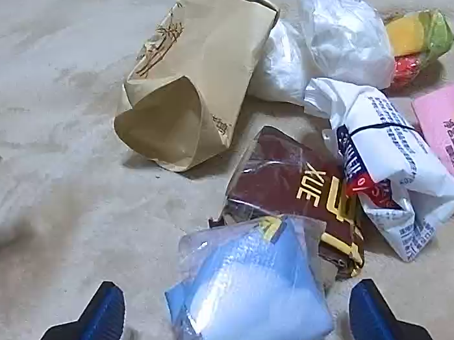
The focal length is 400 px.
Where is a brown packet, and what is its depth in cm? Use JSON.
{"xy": [297, 194], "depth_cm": 14.9}
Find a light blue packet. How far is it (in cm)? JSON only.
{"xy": [252, 298], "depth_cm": 11.1}
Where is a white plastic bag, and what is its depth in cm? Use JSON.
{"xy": [343, 38], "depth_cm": 17.1}
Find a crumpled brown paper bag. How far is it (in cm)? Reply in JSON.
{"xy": [193, 77], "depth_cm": 17.1}
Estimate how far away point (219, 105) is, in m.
0.174
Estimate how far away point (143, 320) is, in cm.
14.6
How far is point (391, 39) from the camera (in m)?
0.206
